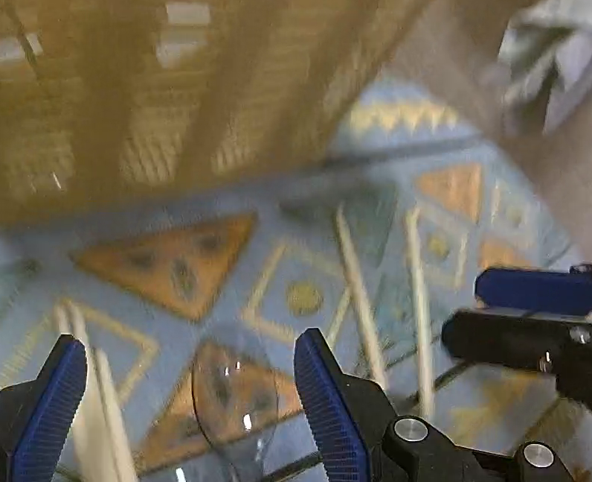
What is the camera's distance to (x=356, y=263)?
0.749 feet

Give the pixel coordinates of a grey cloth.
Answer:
(587, 12)

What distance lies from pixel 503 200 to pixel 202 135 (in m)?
0.250

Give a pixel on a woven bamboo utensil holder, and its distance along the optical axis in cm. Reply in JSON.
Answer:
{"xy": [163, 19], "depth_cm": 11.0}

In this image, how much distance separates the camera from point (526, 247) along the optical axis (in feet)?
1.021

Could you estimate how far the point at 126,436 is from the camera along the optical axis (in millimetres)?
145

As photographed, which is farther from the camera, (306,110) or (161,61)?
(306,110)

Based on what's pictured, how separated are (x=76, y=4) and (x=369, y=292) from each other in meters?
0.179

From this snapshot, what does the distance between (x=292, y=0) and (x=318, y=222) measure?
4.81 inches

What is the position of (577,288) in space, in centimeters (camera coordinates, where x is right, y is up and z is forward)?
(12.1, -2.0, 16.6)

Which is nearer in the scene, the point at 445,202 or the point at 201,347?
the point at 201,347

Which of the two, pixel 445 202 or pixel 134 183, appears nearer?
pixel 134 183

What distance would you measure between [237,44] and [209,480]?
151mm

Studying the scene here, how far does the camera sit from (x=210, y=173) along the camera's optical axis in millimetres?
198

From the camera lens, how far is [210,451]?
0.156 m

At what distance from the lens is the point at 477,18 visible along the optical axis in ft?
1.968

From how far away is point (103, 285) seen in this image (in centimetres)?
16.7

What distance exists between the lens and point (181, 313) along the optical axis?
6.95 inches

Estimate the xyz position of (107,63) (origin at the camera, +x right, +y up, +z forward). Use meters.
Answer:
(-0.052, 0.051, 0.115)
